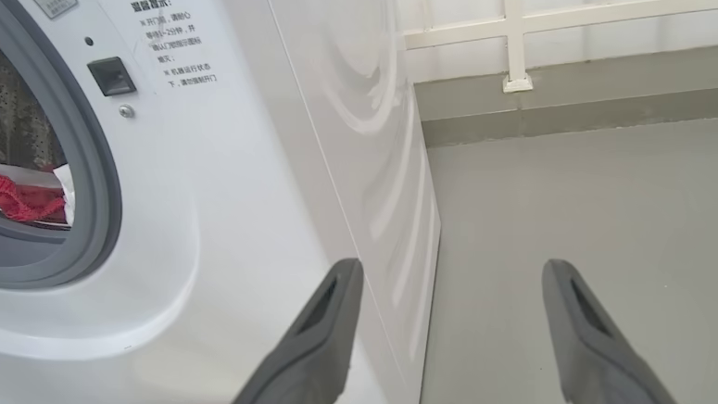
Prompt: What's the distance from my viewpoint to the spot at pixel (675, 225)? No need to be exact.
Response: Roughly 26 in from the viewpoint.

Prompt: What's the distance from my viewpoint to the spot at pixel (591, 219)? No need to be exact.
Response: Roughly 29 in from the viewpoint.

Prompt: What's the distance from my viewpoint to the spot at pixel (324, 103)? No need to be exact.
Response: Roughly 14 in from the viewpoint.

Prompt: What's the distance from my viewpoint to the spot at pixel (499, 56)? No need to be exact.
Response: Roughly 40 in from the viewpoint.

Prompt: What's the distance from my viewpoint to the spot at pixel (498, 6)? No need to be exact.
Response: Roughly 38 in from the viewpoint.

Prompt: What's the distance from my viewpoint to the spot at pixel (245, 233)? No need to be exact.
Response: Roughly 13 in from the viewpoint.

